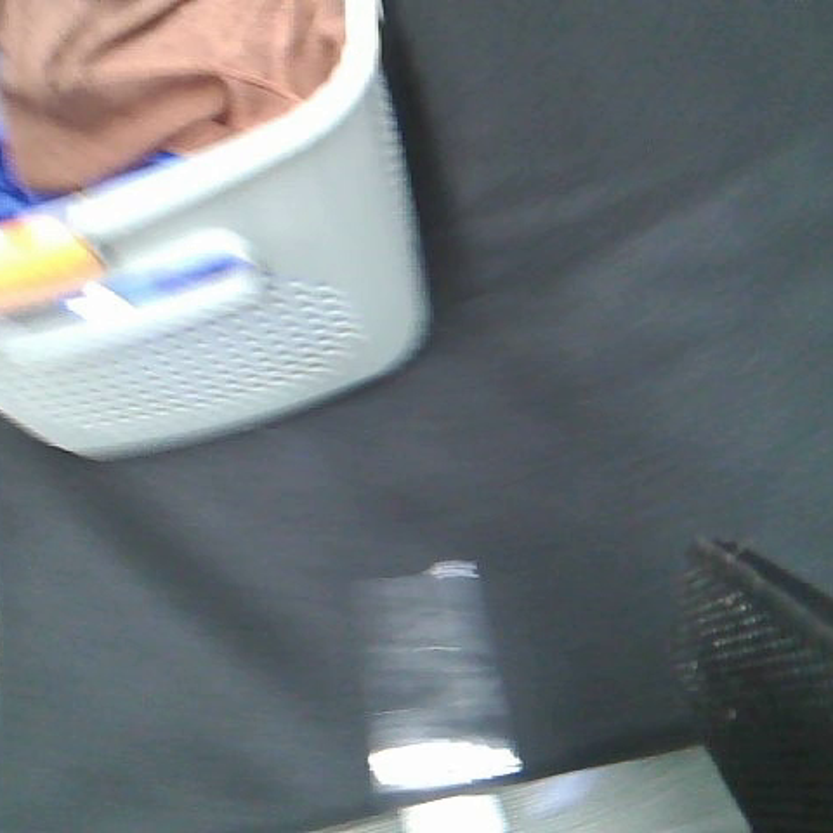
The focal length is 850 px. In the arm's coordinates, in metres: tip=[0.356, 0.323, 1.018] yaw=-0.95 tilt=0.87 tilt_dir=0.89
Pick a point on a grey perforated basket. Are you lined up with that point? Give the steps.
Grey perforated basket: at (252, 332)
Going straight down, the gripper lands at: (517, 745)
Offset right in the image ≈ -0.092 m
Offset up in the image ≈ 0.163 m
Image right, in the arm's axes = (cos(yaw), sin(yaw)) = (cos(-0.95), sin(-0.95)) = (0.582, -0.813)
Image up, in the arm's axes = (-sin(yaw), cos(yaw)) = (0.813, 0.582)
Move = offset right × image right + offset up × image up = -0.092 × (0.582, -0.813) + 0.163 × (0.813, 0.582) = (0.079, 0.170) m
Goal = tip + move = (0.356, 0.323) + (0.079, 0.170) = (0.435, 0.493) m
Distance to move = √(0.079² + 0.170²) = 0.187 m
Lined up (within 0.02 m)? 0.187 ≥ 0.02, so no
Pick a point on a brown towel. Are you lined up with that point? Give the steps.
Brown towel: at (155, 70)
Going straight down, the gripper lands at: (517, 745)
Offset right in the image ≈ -0.144 m
Offset up in the image ≈ 0.312 m
Image right, in the arm's axes = (cos(yaw), sin(yaw)) = (cos(-0.95), sin(-0.95)) = (0.582, -0.813)
Image up, in the arm's axes = (-sin(yaw), cos(yaw)) = (0.813, 0.582)
Move = offset right × image right + offset up × image up = -0.144 × (0.582, -0.813) + 0.312 × (0.813, 0.582) = (0.170, 0.299) m
Goal = tip + move = (0.356, 0.323) + (0.170, 0.299) = (0.526, 0.622) m
Distance to move = √(0.170² + 0.299²) = 0.344 m
Lined up (within 0.02 m)? 0.344 ≥ 0.02, so no
